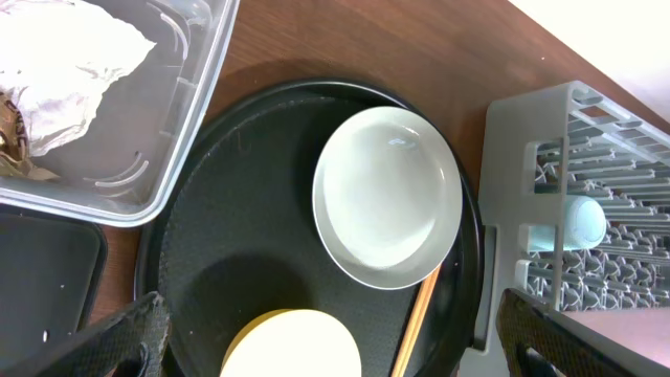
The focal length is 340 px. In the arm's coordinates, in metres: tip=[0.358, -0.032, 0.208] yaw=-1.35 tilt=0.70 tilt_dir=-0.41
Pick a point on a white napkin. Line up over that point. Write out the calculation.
White napkin: pixel (73, 48)
Where the gripper would land: (221, 248)
Gap right in the picture ≈ -0.106 m
Gap up in the picture ≈ 0.136 m
Picture right, in the arm's axes = (cos(yaw), sin(yaw)) = (cos(-1.35), sin(-1.35)) = (0.219, -0.976)
Picture up, in the arm's axes = (-sin(yaw), cos(yaw)) = (0.976, 0.219)
Move = gap right · picture right + gap up · picture up = -0.106 · (0.219, -0.976) + 0.136 · (0.976, 0.219) = (0.110, 0.133) m
Goal = tip + move = (0.358, -0.032) + (0.110, 0.133) = (0.468, 0.101) m
Distance to move = √(0.110² + 0.133²) = 0.173 m
Lined up already (within 0.02 m)? 0.173 ≥ 0.02, so no
